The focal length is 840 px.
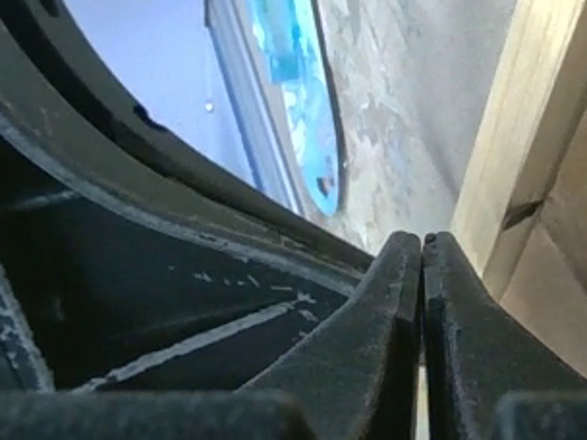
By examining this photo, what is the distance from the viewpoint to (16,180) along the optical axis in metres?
0.162

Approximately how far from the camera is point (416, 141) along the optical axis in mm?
231

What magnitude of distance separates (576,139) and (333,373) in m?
0.081

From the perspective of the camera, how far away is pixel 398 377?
0.082 metres

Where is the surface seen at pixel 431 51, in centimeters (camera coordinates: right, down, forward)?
(3.5, -4.2, 20.5)

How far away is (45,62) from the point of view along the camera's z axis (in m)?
0.176

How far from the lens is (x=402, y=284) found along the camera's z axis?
11.1 cm

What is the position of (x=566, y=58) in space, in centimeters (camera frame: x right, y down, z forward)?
(4.2, -2.5, 12.5)

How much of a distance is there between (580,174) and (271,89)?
29.0 cm

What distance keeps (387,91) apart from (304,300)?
92 millimetres

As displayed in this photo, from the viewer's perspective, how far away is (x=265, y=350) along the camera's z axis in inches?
7.24

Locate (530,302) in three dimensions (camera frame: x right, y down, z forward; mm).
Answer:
(52, 18, 178)

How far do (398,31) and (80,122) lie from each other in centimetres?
9.6

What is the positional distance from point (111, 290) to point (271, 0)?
0.184 metres

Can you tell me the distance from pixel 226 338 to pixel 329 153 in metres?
0.156

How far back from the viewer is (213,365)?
182mm

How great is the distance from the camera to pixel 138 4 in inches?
21.91

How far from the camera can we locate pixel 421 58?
8.44 inches
